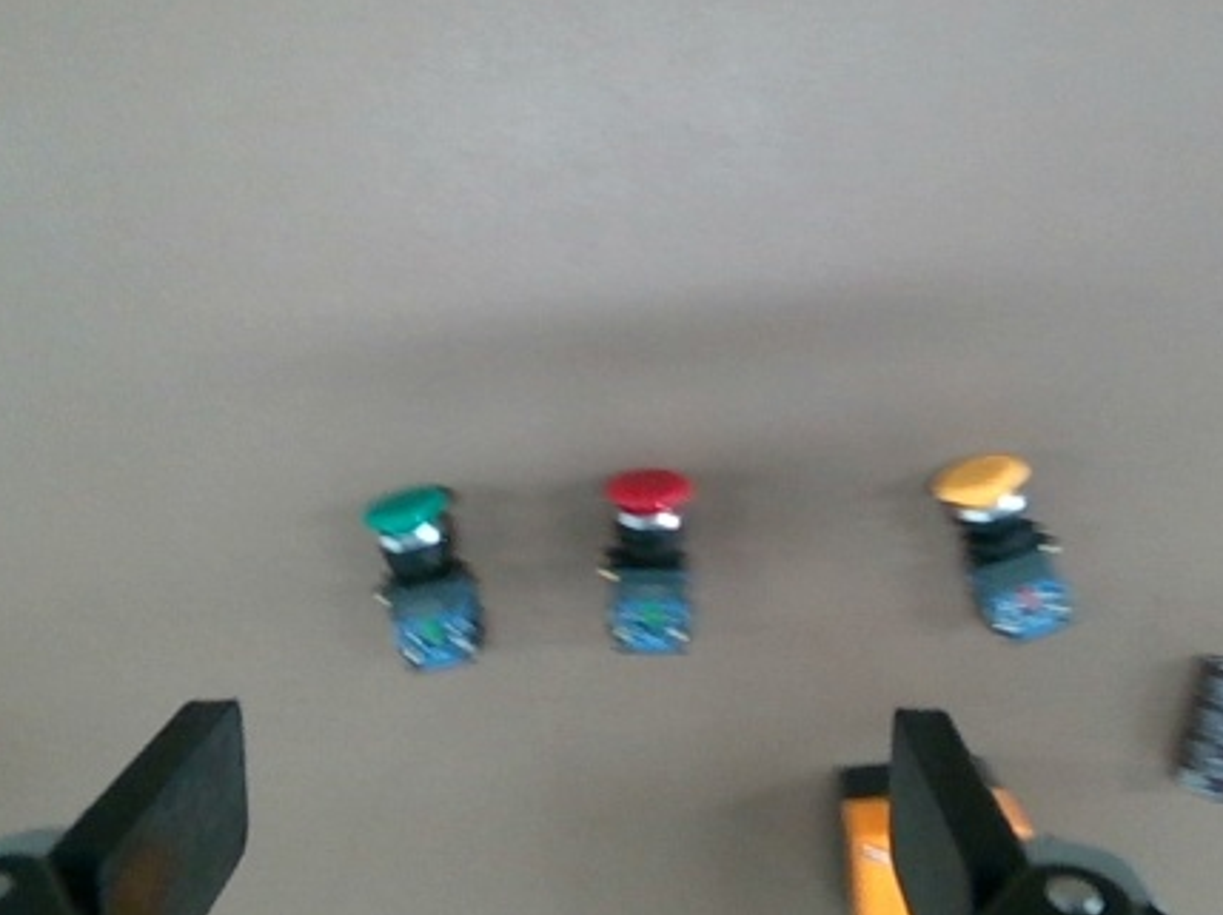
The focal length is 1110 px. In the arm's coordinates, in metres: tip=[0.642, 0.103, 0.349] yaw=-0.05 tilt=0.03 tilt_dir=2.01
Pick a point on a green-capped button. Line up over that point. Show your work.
Green-capped button: pixel (411, 508)
Spot straight below the gripper: (631, 395)
Offset right in the image: about -0.099 m
Offset up in the image: about -0.048 m
Image right, in the arm's axes = (cos(yaw), sin(yaw)) = (cos(-0.05), sin(-0.05)) = (0.999, -0.050)
Image up, in the arm's axes = (-sin(yaw), cos(yaw)) = (0.050, 0.999)
Move = offset right * image right + offset up * image up = -0.099 * (0.999, -0.050) + (-0.048) * (0.050, 0.999) = (-0.101, -0.043) m
Goal = tip + move = (0.642, 0.103) + (-0.101, -0.043) = (0.541, 0.060) m
Distance to move = sqrt((-0.101)^2 + (-0.043)^2) = 0.110 m
Lined up to begin with (within 0.02 m)? 0.110 >= 0.02, so no
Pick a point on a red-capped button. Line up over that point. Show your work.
Red-capped button: pixel (648, 488)
Spot straight below the gripper: (631, 395)
Offset right in the image: about 0.008 m
Offset up in the image: about -0.040 m
Image right, in the arm's axes = (cos(yaw), sin(yaw)) = (cos(-0.05), sin(-0.05)) = (0.999, -0.050)
Image up, in the arm's axes = (-sin(yaw), cos(yaw)) = (0.050, 0.999)
Move = offset right * image right + offset up * image up = 0.008 * (0.999, -0.050) + (-0.040) * (0.050, 0.999) = (0.006, -0.040) m
Goal = tip + move = (0.642, 0.103) + (0.006, -0.040) = (0.648, 0.063) m
Distance to move = sqrt(0.006^2 + (-0.040)^2) = 0.040 m
Lined up to begin with (within 0.02 m)? 0.040 >= 0.02, so no
